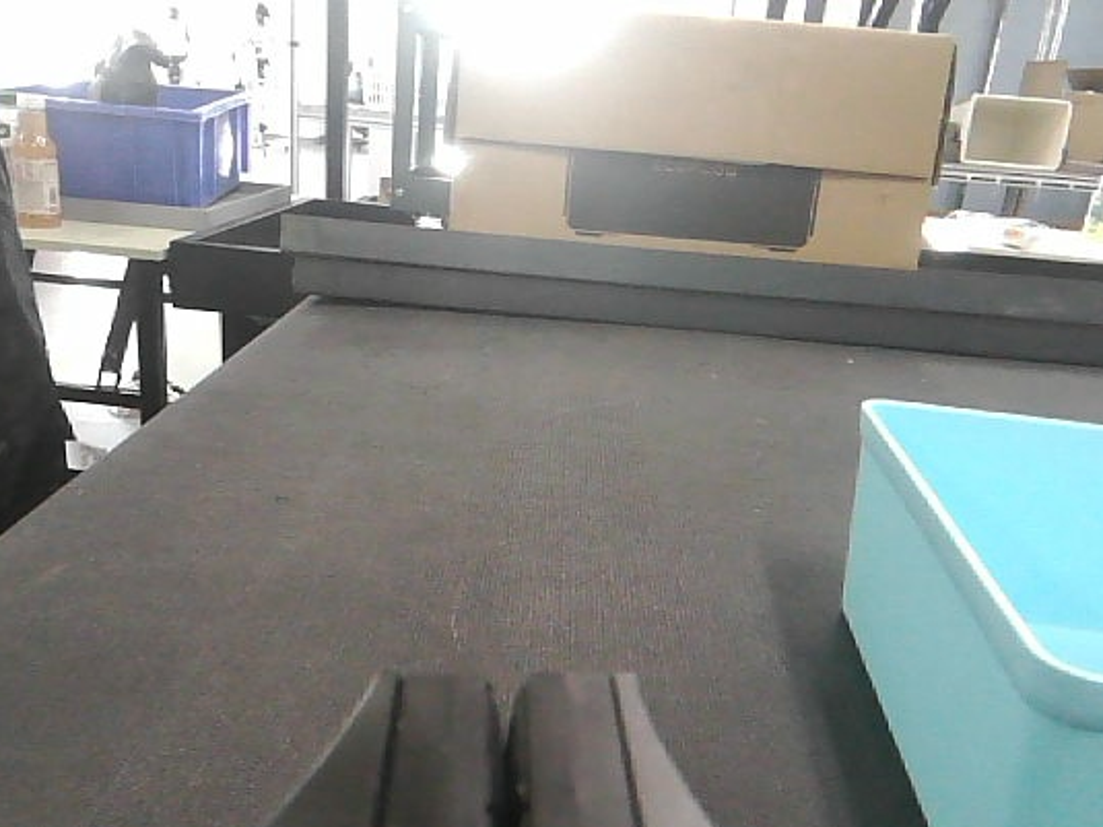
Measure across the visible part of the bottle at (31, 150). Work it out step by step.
Actual size ~ 17.8 cm
Edge pixels: (24, 95), (41, 228)
Apparent size = sqrt((41 - 24)**2 + (228 - 95)**2) = 134 px
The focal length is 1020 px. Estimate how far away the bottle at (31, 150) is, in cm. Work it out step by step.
Depth = focal length * actual size / apparent size = 1020 * 17.8 / 134 = 135.5 cm
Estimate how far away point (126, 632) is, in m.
0.425
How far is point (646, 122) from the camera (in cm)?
92.9
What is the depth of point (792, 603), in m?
0.476
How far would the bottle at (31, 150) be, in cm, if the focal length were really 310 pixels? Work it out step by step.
Depth = focal length * actual size / apparent size = 310 * 17.8 / 134 = 41.2 cm
